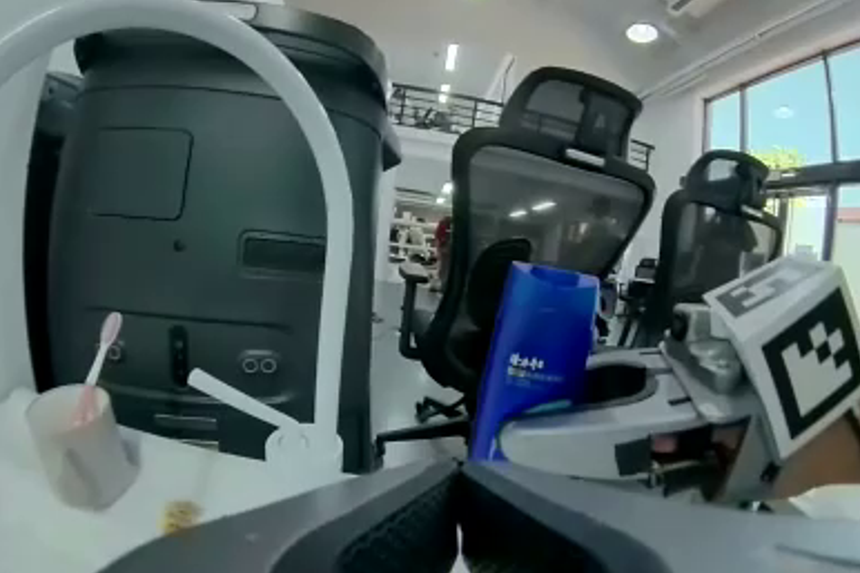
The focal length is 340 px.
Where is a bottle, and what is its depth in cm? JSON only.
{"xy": [533, 355], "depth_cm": 16.7}
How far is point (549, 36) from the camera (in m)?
4.446
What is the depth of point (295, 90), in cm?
14.5
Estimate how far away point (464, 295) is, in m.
0.840
